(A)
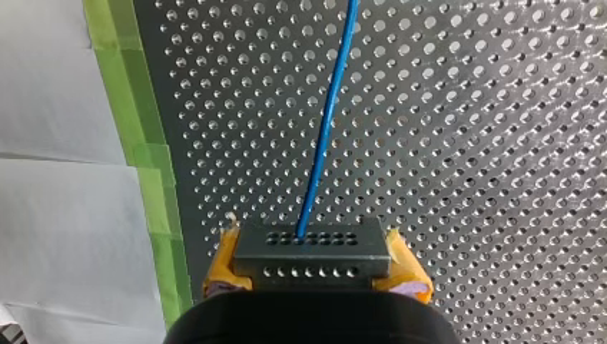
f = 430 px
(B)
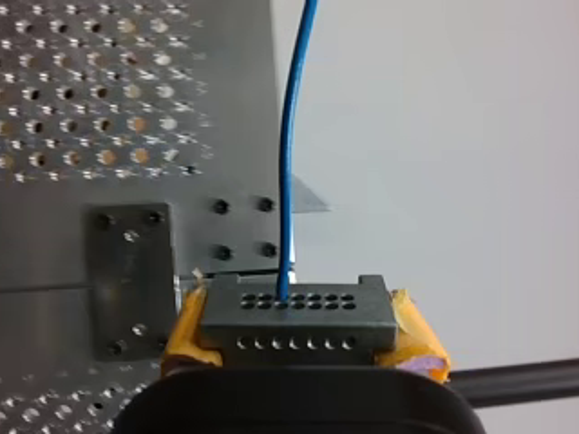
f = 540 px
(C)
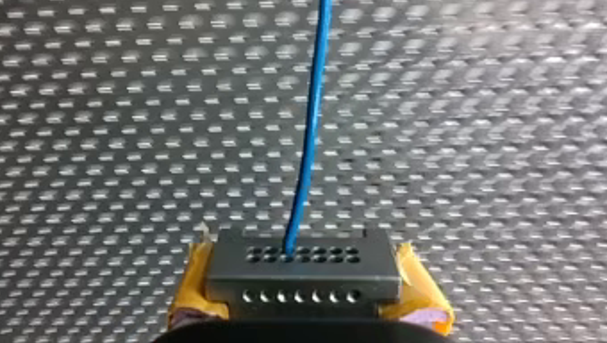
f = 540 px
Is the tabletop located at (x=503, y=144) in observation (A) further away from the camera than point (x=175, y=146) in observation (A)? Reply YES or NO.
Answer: NO.
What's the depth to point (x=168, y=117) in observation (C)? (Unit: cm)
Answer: 36.8 cm, roughly.
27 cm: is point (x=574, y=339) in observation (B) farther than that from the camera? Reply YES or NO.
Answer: YES.
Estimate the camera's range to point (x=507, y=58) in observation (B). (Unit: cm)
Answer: Depth: 39.4 cm.
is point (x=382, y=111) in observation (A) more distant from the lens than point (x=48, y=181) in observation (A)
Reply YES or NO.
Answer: NO.
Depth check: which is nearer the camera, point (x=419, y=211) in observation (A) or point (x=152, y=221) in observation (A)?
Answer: Point (x=419, y=211) in observation (A).
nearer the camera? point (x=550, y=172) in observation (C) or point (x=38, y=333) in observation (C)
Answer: Closer: point (x=550, y=172) in observation (C)
